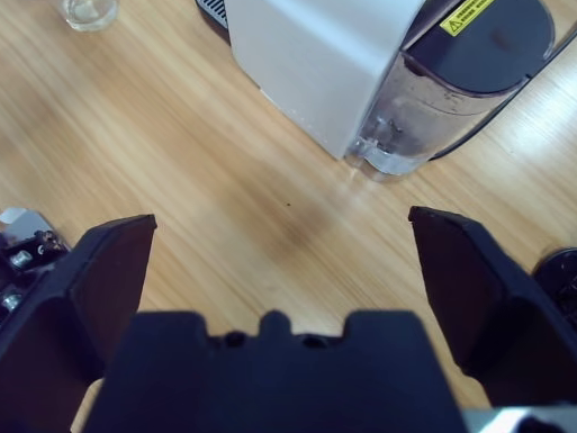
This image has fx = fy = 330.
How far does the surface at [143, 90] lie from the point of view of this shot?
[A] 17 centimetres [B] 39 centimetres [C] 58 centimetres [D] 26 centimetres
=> B
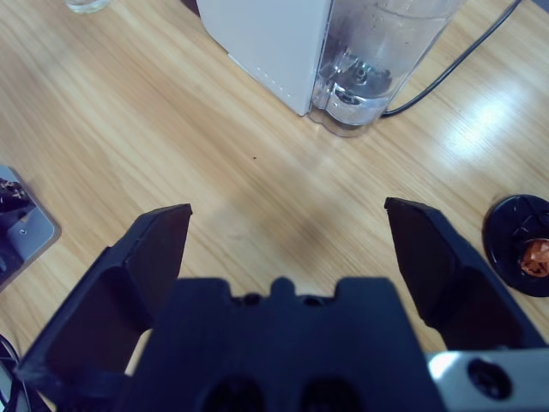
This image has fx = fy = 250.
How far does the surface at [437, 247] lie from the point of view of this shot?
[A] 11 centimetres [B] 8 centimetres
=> B
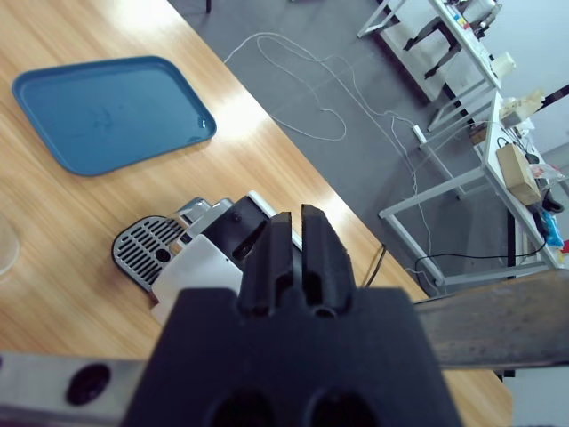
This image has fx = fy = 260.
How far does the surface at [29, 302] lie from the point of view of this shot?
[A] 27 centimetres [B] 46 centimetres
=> A
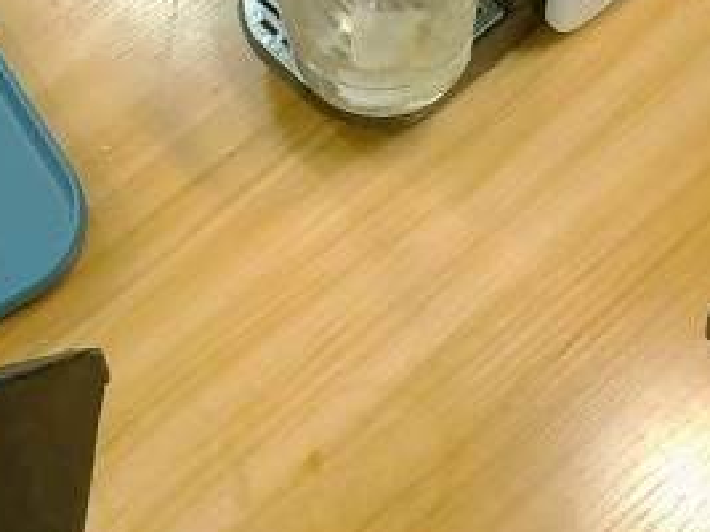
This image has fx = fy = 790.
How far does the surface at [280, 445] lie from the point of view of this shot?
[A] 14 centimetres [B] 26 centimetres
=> B
